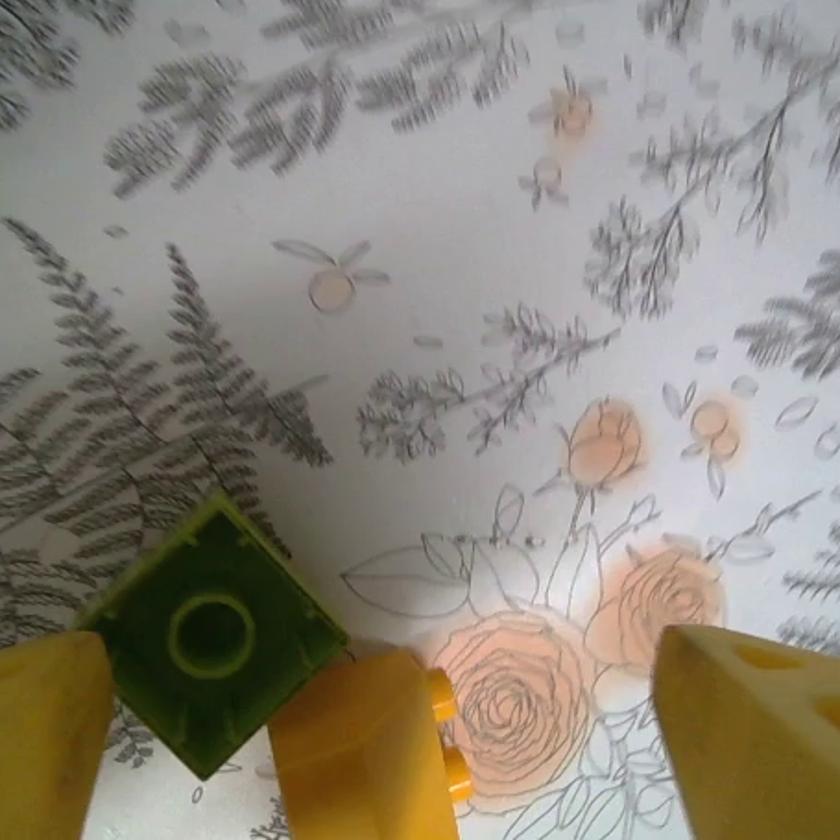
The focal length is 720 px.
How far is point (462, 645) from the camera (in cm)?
14.4
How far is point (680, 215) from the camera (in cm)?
15.6
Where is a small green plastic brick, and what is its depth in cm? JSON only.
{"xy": [216, 636], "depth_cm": 11.3}
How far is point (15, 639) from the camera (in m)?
0.126
